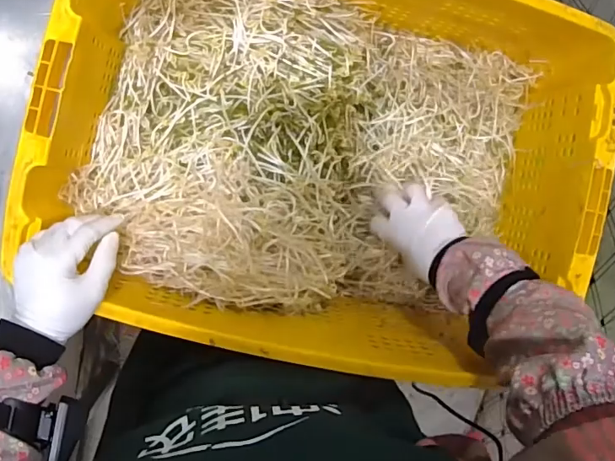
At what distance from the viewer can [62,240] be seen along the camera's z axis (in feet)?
1.357

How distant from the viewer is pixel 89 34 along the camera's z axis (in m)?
0.449

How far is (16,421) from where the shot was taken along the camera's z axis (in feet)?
1.219

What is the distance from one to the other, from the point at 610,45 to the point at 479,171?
0.809 ft

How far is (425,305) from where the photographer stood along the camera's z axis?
71.0cm

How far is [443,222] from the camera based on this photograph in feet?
1.913

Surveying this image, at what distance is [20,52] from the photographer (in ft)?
1.593

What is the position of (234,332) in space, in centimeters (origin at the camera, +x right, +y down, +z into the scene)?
(-6.6, 9.7, 48.4)

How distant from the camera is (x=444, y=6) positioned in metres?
0.517

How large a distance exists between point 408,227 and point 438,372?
0.569 feet

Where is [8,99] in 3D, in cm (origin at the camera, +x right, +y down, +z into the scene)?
(-32.9, -13.7, 49.2)

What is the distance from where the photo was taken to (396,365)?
48.4 centimetres

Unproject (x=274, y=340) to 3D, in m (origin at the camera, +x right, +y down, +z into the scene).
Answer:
(-0.029, 0.106, 0.488)

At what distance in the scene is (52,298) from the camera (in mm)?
409
